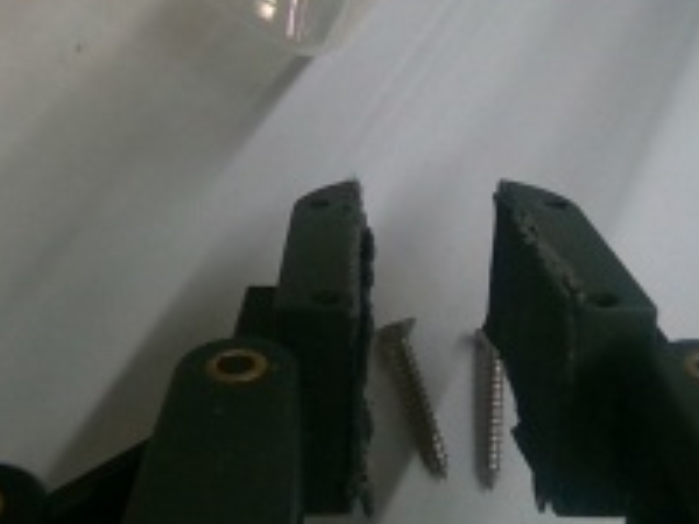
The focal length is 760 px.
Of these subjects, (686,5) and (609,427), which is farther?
(686,5)

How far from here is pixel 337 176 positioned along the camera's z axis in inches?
5.48

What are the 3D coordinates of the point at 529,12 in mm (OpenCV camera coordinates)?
(39, -55, 161)

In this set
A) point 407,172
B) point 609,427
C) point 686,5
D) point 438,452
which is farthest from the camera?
point 686,5

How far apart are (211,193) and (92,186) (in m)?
0.02

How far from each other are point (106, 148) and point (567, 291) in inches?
3.59

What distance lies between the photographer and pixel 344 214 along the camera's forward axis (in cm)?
9.1

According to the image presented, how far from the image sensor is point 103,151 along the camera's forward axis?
13.5 centimetres

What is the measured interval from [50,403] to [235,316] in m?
0.03

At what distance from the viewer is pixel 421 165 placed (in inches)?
5.61

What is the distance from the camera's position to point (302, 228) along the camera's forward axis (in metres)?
0.09

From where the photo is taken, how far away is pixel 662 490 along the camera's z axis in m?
0.07

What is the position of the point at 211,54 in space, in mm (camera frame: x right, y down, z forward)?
(-27, -41, 146)

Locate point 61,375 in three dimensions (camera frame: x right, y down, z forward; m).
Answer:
(-0.044, 0.017, 0.120)

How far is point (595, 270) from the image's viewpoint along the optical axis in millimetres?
79

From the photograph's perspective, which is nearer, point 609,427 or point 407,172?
point 609,427

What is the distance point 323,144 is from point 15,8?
0.215 ft

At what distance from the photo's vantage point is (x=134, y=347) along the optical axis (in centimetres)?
12.3

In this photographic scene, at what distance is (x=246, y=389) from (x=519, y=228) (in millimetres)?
38

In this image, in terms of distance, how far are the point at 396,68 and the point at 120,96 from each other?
54 mm

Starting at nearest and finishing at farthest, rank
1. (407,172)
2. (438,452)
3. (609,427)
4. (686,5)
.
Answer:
(609,427) → (438,452) → (407,172) → (686,5)

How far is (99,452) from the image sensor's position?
0.381ft
